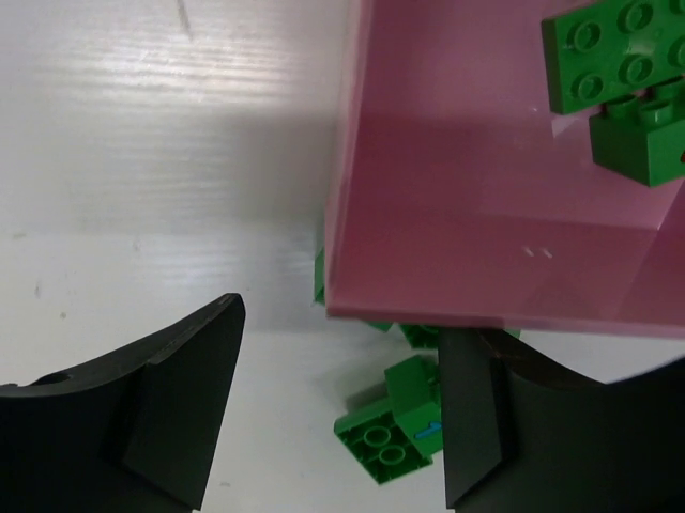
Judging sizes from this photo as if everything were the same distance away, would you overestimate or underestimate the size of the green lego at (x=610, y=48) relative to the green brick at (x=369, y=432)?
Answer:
overestimate
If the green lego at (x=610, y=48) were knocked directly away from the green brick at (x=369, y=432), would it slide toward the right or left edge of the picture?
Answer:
right
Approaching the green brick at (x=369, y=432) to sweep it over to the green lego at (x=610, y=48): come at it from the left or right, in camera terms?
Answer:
left
